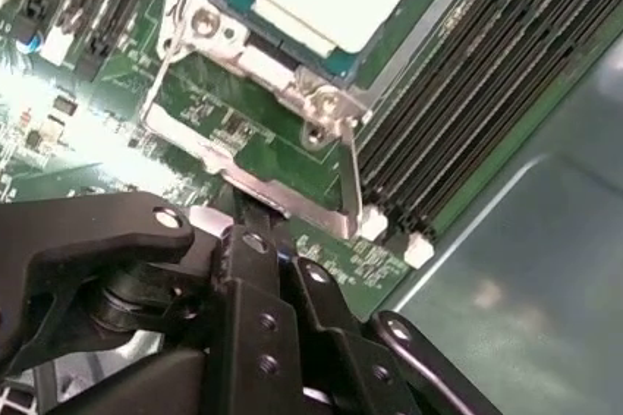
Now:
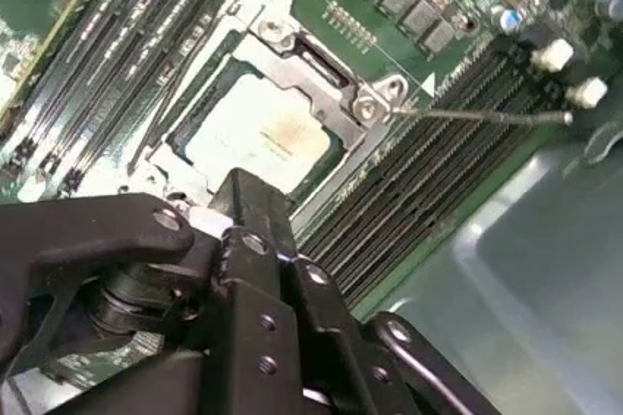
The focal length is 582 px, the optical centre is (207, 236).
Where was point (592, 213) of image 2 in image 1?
out of view
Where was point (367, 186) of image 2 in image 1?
[481, 8]
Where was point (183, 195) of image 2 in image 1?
[247, 41]
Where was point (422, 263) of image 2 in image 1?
[555, 110]
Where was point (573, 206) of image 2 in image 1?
out of view
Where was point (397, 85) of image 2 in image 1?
out of view
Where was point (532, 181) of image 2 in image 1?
out of view
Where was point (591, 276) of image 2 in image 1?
out of view
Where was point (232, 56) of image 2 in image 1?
out of view
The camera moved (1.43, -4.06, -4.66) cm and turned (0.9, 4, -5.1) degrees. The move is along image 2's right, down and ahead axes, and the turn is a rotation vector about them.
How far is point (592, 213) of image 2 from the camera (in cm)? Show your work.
Match in image 1: out of view, so can't triangulate
Estimated depth ~ 19.8 cm
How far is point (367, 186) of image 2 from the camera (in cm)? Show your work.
Match in image 1: (481, 8)
Lens distortion: small
Corrected for the turn = (481, 8) rotated by (-0.9, -4, 5.1) degrees = (449, 48)
Shift in y = 48 - 186 = -138 px
Pixels from centre = 48 - 236 = -188 px
Depth = (focal length * move down - pixels from centre * move ahead) / shift = (582 * (-4.06) - (-188) * (-4.66)) / (-138) = (-2362.92 - 876.08) / (-138) = -3239 / (-138) = 23.5 cm
